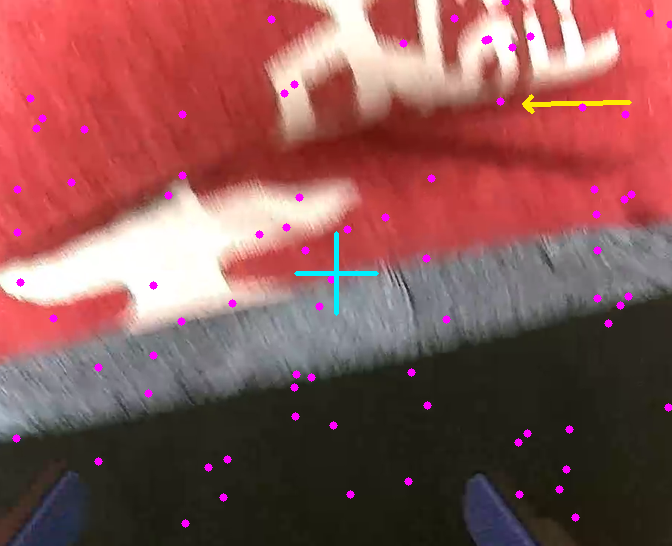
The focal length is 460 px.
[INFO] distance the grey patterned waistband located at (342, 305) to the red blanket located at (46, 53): 15 cm
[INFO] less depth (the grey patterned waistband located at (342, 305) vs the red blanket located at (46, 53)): The red blanket
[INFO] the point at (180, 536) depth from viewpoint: 14 cm
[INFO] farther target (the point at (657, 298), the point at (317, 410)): The point at (657, 298)
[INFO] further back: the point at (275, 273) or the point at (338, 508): The point at (275, 273)
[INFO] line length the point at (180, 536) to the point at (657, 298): 24 cm
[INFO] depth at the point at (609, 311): 19 cm
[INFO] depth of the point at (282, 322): 18 cm
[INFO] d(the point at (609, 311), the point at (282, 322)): 15 cm
